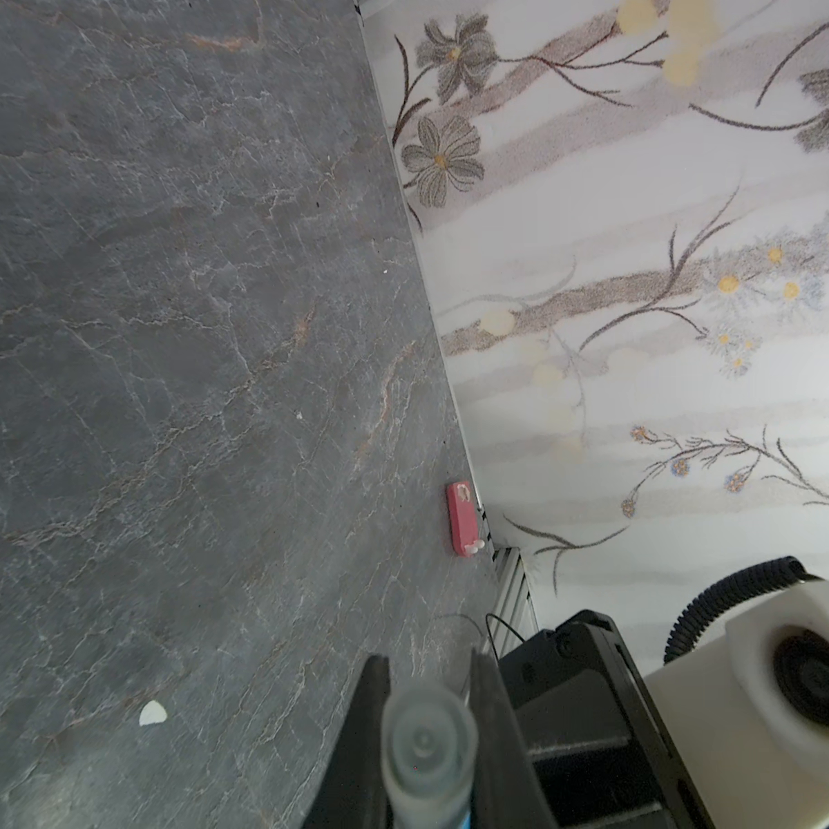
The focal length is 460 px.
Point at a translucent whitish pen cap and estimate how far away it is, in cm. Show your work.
Pixel: (427, 758)
Edge pixels: (381, 754), (475, 754)
Apparent span = 475 - 381 = 94 px
True span ~ 1.4 cm
Distance from the camera = focal length * true span / apparent span = 460 * 1.4 / 94 = 6.9 cm
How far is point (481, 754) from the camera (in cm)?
6.5
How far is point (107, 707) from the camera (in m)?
0.176
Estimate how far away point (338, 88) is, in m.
0.428
